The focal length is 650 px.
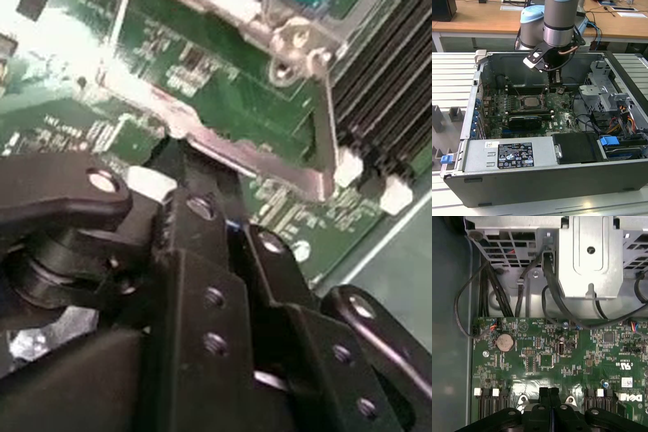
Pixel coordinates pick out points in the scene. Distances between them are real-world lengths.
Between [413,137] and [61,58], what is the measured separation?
0.113 meters

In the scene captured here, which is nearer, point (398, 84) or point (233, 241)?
point (233, 241)

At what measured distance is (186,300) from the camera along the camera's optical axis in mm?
90

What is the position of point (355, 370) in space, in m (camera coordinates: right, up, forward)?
(0.020, -0.022, 0.095)

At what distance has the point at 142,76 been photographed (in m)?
0.197

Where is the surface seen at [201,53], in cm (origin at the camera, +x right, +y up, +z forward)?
(-0.5, 4.9, 19.4)

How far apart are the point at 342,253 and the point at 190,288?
15.8 cm

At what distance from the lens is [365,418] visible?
0.281 ft

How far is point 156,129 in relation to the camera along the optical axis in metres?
0.208

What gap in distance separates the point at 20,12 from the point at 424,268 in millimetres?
145

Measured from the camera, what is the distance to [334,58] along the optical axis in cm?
19.7

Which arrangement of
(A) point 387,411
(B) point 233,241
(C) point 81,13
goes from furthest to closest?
(C) point 81,13, (B) point 233,241, (A) point 387,411

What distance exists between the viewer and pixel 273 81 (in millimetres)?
201

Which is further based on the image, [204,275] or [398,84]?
[398,84]

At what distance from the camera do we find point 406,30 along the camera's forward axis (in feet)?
0.639

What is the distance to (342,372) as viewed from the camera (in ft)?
0.304

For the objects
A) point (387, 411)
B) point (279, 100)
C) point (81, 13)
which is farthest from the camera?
point (279, 100)

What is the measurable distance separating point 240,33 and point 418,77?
5.6cm

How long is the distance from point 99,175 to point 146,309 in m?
0.033

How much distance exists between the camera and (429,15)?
0.193 metres

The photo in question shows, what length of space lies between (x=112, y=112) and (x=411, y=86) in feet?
0.302

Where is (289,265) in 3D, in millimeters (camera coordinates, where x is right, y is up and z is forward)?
(14, -10, 131)
